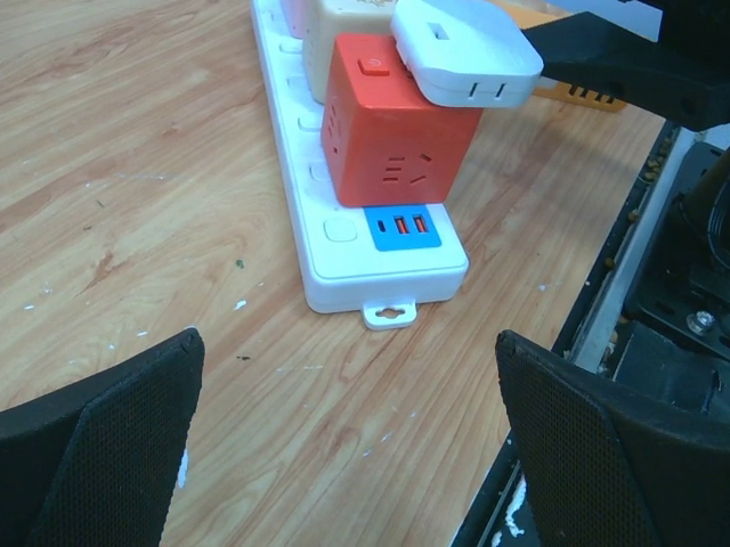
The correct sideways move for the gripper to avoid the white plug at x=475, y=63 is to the left.
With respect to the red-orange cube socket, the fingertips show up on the left side of the frame.
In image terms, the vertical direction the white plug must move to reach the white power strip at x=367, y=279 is down.
